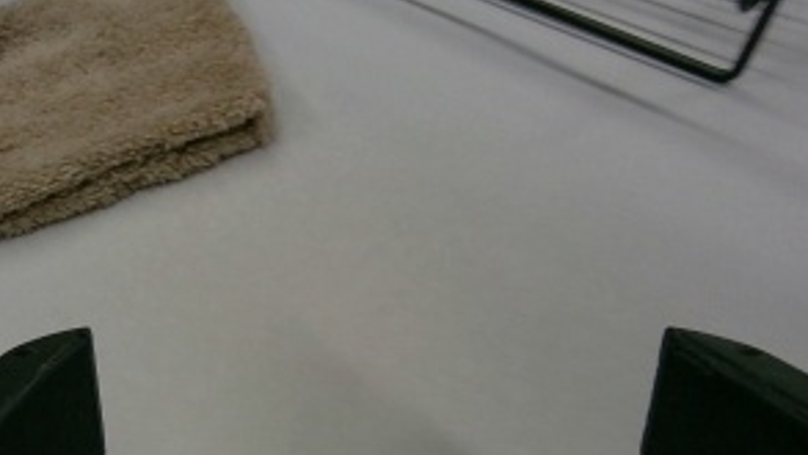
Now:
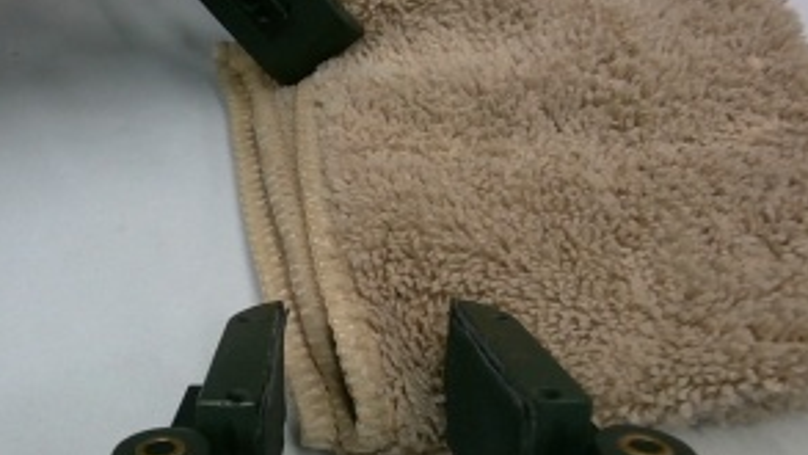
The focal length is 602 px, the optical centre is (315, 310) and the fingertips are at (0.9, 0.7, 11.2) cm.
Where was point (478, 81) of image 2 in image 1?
[44, 59]
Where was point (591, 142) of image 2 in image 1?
[99, 73]
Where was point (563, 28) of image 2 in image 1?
[83, 25]
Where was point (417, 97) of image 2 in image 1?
[11, 76]
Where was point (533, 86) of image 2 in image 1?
[67, 55]
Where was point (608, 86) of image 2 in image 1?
[104, 45]
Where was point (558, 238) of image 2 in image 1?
[69, 121]
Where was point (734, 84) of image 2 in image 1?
[176, 30]
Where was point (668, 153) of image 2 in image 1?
[137, 69]
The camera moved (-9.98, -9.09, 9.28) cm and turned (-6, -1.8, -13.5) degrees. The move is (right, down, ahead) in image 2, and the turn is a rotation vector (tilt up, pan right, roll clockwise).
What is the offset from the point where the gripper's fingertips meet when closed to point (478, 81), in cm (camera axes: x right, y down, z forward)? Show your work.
Match in image 1: (44, 59)
Lens distortion: small
With the camera's turn undone = (44, 59) rotated by (6, 1.8, 13.5) degrees = (128, -73)
Disparity in x = 128 - 478 = -350 px
Pixels from centre = 128 - 315 = -187 px
Depth = (focal length * move right - pixels from centre * move ahead) / disparity = (602 * (-9.98) - (-187) * 9.28) / (-350) = (-6007.96 - (-1735.36)) / (-350) = -4272.6 / (-350) = 12.2 cm
Right of the camera = (x - centre x) * depth / focal length = (478 - 315) * 12.2 / 602 = 3.3 cm
Down from the camera = (y - centre y) * depth / focal length = (81 - 310) * 12.2 / 602 = -4.6 cm
From the fingertips = (right, down, depth) - fingertips = (3.3, -4.6, 12.2) - (0.9, 0.7, 11.2) = (2.4, -5.3, 1.0) cm
If I closed now, would that point be between the fingertips? no
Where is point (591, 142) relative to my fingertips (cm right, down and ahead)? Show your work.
Match in image 1: (99, 73)
Lens distortion: small
With the camera's turn undone = (99, 73) rotated by (6, 1.8, 13.5) degrees = (180, -45)
Disparity in x = 180 - 591 = -411 px
Pixels from centre = 180 - 315 = -135 px
Depth = (focal length * move right - pixels from centre * move ahead) / disparity = (602 * (-9.98) - (-135) * 9.28) / (-411) = (-6007.96 - (-1252.8)) / (-411) = -4755.16 / (-411) = 11.6 cm
Right of the camera = (x - centre x) * depth / focal length = (591 - 315) * 11.6 / 602 = 5.3 cm
Down from the camera = (y - centre y) * depth / focal length = (142 - 310) * 11.6 / 602 = -3.2 cm
From the fingertips = (right, down, depth) - fingertips = (5.3, -3.2, 11.6) - (0.9, 0.7, 11.2) = (4.4, -3.9, 0.4) cm
If I closed now, would that point be between the fingertips? no
